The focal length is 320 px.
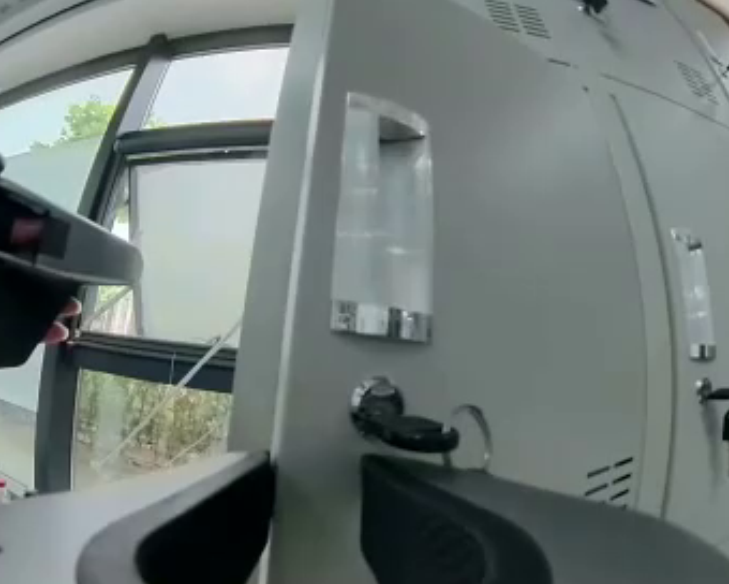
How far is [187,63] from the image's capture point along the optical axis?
1.273 meters

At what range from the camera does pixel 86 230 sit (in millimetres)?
129

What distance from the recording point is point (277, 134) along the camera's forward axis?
0.231 m

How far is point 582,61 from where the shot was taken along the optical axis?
0.273 meters

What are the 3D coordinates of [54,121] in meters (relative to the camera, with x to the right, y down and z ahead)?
(-1.626, -0.944, 1.142)

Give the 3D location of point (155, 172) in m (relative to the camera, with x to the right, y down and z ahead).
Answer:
(-0.850, -0.502, 1.121)

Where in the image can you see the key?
[404, 434]

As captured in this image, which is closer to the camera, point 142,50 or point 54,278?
point 54,278

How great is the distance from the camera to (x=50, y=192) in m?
1.046

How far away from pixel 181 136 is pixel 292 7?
2.647 feet

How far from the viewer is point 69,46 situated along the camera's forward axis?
1.046 metres

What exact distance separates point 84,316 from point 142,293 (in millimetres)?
255

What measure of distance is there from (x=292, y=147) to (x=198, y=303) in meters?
1.075

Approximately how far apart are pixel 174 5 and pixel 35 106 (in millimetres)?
1114

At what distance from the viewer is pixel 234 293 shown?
3.684ft

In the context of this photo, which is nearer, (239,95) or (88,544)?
(88,544)

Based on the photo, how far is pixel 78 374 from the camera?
873 millimetres

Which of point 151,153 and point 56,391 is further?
point 151,153
